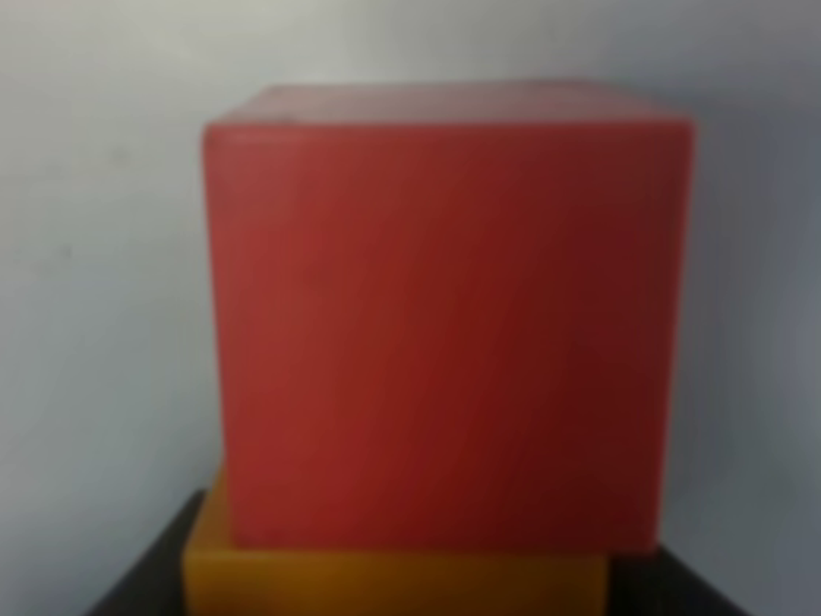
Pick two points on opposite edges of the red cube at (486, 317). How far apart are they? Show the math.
Physical span ≈ 4.2 cm
Opposite edges: (215, 313), (676, 321)
Apparent span = √((676 - 215)² + (321 - 313)²) = 461 px
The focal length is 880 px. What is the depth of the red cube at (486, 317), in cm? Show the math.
Depth = focal length × physical span / apparent span = 880 × 4.2 / 461 = 8.0 cm
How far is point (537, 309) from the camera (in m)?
0.080
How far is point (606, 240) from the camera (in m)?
0.077
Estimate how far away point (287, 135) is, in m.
0.075
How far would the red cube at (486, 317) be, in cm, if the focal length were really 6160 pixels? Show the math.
Depth = focal length × physical span / apparent span = 6160 × 4.2 / 461 = 56.1 cm
